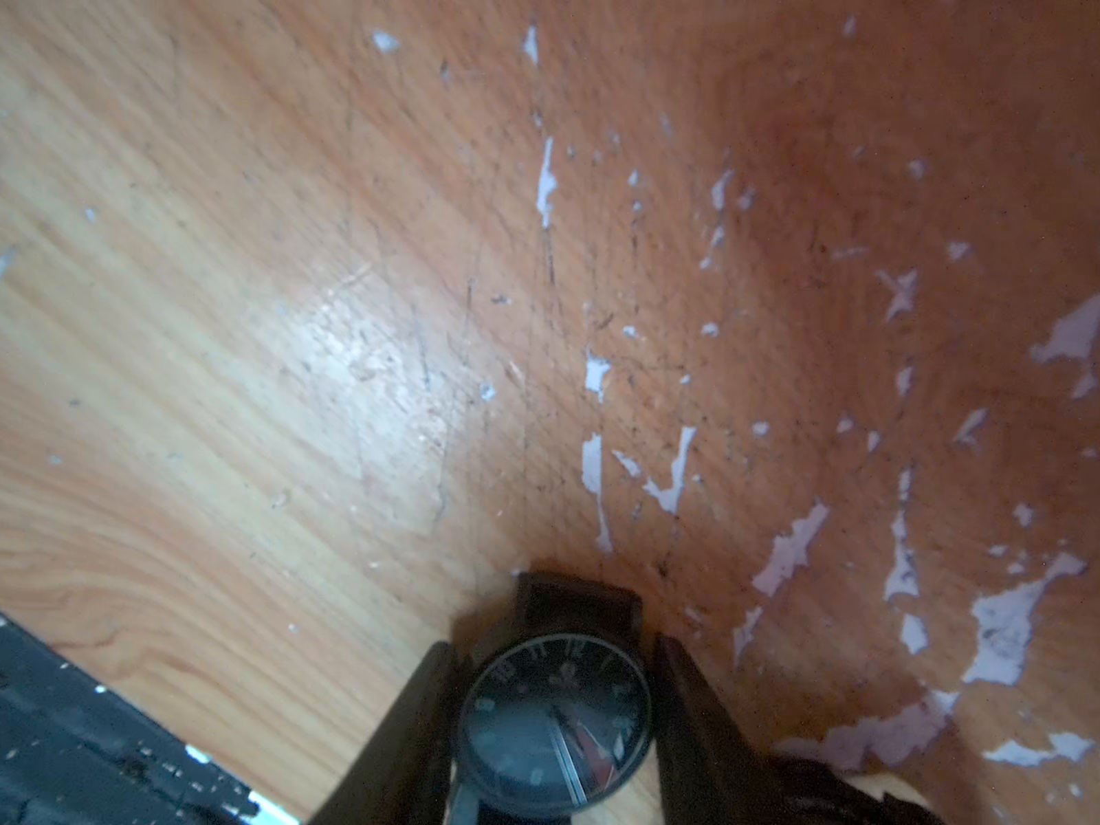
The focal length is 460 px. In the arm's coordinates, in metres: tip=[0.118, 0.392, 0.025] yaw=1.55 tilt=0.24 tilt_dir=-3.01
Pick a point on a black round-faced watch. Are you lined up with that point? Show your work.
Black round-faced watch: at (524, 720)
Going straight down, the gripper lands at: (560, 665)
Error right in the picture ~ -0.006 m
Error up in the picture ~ 0.001 m
Picture right, in the arm's axes = (cos(yaw), sin(yaw)) = (cos(1.55), sin(1.55)) = (0.021, 1.000)
Picture up, in the arm's axes = (-sin(yaw), cos(yaw)) = (-1.000, 0.021)
Move = error right * picture right + error up * picture up = -0.006 * (0.021, 1.000) + 0.001 * (-1.000, 0.021) = (-0.001, -0.006) m
Target = tip + move = (0.118, 0.392) + (-0.001, -0.006) = (0.117, 0.386) m
Distance to move = sqrt((-0.001)**2 + (-0.006)**2) = 0.006 m
Lined up (within 0.02 m)? 0.006 < 0.02, so yes
